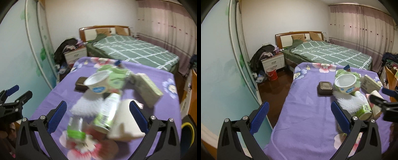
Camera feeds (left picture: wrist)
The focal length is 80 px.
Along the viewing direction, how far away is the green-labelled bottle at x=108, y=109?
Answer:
7.1 inches.
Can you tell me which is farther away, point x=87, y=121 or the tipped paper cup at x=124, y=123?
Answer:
Point x=87, y=121, I'd say.
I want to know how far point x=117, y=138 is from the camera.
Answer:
4.1 inches from the camera.
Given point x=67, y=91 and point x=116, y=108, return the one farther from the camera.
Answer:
I'd go with point x=67, y=91.
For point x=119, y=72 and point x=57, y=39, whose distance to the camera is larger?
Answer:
That's point x=57, y=39.
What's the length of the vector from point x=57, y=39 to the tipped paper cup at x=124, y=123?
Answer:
That's roughly 92.5 inches.
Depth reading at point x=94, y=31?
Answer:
Roughly 75.6 inches.
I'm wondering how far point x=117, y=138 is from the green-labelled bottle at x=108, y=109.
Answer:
approx 3.3 inches
